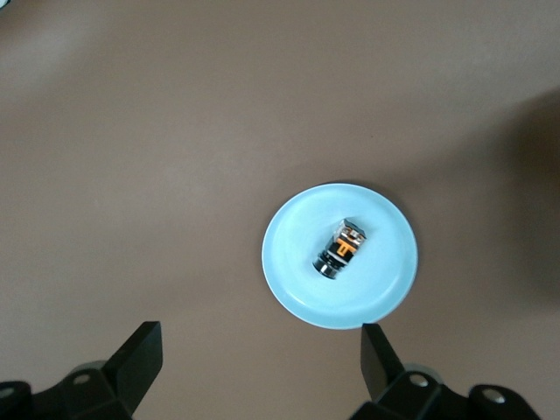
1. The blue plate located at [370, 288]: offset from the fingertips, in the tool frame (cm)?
right: 12.0, then down: 5.4, then forward: 25.8
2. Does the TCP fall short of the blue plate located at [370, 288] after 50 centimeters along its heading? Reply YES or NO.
NO
